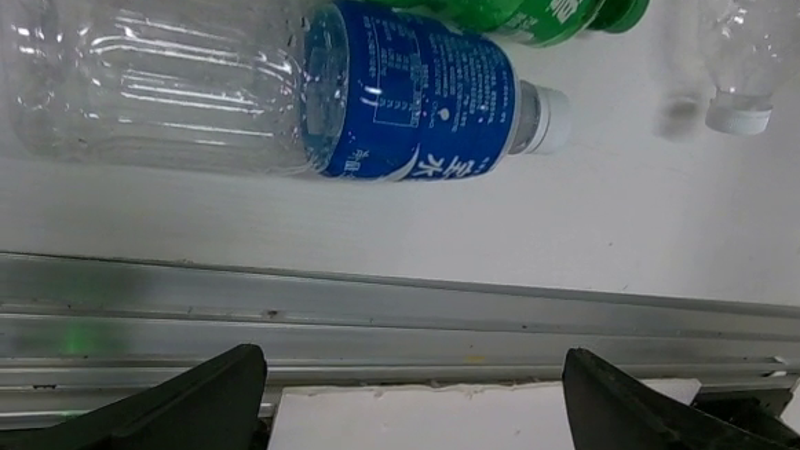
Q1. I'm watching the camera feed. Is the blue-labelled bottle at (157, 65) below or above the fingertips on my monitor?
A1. In the frame, the blue-labelled bottle at (157, 65) is above the fingertips.

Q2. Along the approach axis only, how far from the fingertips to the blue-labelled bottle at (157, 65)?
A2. About 10.3 cm, forward only.

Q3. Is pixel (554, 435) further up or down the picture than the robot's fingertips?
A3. Pixel (554, 435) is further down in the picture.

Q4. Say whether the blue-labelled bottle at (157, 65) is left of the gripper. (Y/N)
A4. Y.

